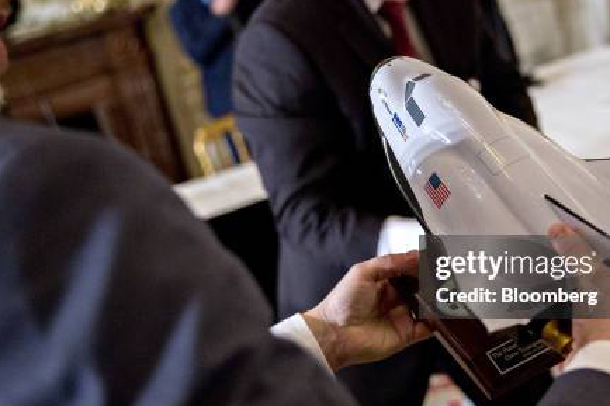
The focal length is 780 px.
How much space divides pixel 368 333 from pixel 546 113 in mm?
1122

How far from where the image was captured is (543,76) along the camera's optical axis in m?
2.06

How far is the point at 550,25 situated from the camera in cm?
343

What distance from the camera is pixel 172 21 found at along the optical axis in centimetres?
339

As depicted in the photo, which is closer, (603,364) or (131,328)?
(131,328)

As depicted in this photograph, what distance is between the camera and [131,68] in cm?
404

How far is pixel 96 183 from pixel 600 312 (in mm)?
329

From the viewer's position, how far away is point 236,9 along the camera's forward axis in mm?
2842

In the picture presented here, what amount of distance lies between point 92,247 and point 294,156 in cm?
63

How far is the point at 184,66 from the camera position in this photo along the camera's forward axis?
4.16 m

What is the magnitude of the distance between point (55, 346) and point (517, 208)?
0.32 meters

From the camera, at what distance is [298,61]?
974 mm

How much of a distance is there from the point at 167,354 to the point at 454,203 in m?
0.26

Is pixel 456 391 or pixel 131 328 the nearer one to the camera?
pixel 131 328

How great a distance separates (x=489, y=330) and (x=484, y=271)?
53 millimetres

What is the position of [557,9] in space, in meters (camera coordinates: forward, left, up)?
(3.51, -1.16, 0.90)

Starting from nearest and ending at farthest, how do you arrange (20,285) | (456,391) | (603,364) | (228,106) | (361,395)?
(20,285) < (603,364) < (361,395) < (456,391) < (228,106)

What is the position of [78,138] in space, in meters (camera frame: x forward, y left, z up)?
(0.40, 0.12, 0.03)

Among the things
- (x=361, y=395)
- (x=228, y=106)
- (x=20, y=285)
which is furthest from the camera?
(x=228, y=106)

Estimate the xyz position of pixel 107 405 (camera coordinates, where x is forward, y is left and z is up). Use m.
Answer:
(0.37, 0.09, -0.09)

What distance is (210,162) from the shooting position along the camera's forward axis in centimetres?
251

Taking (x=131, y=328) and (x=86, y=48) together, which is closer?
(x=131, y=328)

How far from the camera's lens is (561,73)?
2060 millimetres
